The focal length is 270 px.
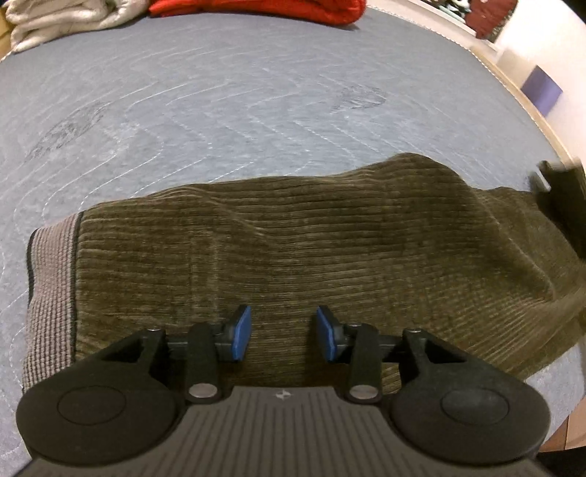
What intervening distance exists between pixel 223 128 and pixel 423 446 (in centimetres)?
33.6

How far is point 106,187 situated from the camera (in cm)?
23.8

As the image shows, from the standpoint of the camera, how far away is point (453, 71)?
642 millimetres

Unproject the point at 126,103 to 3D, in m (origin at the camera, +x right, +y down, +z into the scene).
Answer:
(-0.231, -0.206, 0.304)

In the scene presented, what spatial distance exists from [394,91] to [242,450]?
1.866 ft

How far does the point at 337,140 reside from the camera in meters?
0.327

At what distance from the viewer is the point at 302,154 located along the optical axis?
0.993ft

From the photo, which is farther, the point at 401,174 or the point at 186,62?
the point at 186,62

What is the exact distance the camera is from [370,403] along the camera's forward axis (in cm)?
6.0

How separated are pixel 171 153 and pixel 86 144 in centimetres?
12.8

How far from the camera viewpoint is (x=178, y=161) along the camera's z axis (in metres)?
0.268

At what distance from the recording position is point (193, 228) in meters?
0.169

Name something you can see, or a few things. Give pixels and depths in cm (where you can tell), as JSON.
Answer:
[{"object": "olive corduroy pants", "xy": [293, 250]}, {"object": "grey quilted bed", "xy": [219, 109], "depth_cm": 31.9}]

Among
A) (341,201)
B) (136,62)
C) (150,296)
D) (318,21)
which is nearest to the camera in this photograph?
(150,296)

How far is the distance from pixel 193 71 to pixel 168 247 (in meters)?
0.357

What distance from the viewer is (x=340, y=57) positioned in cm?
47.6

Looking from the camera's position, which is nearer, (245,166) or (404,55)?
(245,166)

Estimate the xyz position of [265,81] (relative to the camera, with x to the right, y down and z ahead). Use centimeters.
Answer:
(-3.3, -25.8, 37.2)
